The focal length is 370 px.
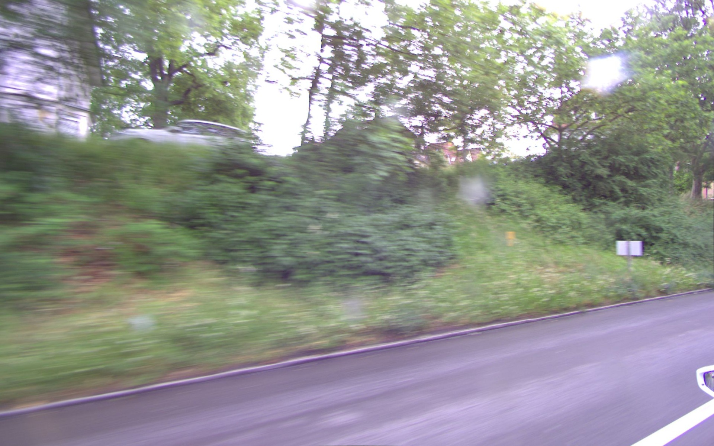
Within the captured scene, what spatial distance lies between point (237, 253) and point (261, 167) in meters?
2.33

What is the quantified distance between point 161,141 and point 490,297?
31.5 feet

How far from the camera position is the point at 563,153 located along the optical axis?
16.6 meters

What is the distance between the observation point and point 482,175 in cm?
1558

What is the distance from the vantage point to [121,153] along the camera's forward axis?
9084 mm

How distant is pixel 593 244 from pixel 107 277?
14.3 m

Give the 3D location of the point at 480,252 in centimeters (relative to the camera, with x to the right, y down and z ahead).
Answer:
(294, 63, 892)

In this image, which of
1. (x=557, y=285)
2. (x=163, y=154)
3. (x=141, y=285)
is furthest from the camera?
(x=163, y=154)

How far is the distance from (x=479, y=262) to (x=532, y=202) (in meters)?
6.95

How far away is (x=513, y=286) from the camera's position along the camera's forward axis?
7.78 meters

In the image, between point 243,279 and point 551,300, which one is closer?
point 243,279

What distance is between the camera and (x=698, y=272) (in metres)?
11.9

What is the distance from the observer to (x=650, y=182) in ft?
49.7

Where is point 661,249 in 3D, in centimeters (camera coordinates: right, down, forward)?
(1037, 78, 1258)

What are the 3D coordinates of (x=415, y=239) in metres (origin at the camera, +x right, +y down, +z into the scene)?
(1.23, 0.28, 7.99)

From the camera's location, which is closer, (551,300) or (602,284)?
(551,300)

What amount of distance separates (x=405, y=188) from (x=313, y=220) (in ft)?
16.8

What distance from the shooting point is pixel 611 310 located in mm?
8018

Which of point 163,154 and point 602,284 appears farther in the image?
point 163,154

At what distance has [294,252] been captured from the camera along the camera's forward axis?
6612mm

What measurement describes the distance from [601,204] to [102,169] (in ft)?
53.9

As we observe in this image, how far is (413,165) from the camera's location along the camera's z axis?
555 inches

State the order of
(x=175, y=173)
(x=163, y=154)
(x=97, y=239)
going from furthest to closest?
(x=163, y=154)
(x=175, y=173)
(x=97, y=239)
